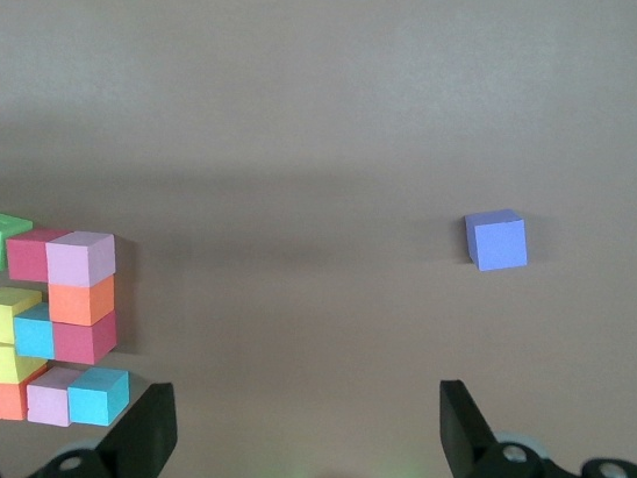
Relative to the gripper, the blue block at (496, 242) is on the right.
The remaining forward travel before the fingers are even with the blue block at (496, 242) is 384 millimetres.
